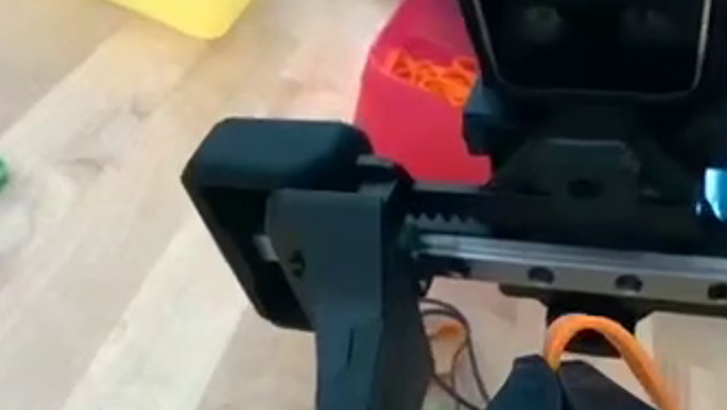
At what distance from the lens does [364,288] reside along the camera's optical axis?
0.147 metres

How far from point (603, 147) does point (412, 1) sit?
0.379 metres

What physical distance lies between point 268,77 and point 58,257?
0.191 m

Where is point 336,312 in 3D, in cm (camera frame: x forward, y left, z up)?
(14.7, 0.5, -2.2)

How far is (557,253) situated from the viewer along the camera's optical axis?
158mm

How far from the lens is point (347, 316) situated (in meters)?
0.146

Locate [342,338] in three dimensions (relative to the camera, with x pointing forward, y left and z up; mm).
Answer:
(143, 4, -27)

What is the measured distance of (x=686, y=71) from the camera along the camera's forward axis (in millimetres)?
140

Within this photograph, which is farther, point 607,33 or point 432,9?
point 432,9

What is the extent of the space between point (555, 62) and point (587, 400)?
0.278ft

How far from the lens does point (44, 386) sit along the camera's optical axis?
0.303 meters

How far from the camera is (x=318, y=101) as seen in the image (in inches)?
19.10

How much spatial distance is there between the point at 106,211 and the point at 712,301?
0.303m

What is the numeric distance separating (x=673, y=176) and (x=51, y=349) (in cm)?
26.6

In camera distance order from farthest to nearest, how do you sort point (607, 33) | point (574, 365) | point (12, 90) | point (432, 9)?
point (432, 9) > point (12, 90) > point (607, 33) > point (574, 365)

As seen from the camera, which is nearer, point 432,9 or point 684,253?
point 684,253

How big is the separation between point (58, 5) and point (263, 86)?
0.124 metres

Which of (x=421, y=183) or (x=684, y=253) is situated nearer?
(x=684, y=253)

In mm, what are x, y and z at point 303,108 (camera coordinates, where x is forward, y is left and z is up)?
(476, 36, 61)

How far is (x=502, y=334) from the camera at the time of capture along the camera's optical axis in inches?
15.41

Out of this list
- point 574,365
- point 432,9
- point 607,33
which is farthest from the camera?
point 432,9

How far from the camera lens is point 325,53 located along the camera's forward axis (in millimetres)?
526

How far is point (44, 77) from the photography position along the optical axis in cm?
42.3
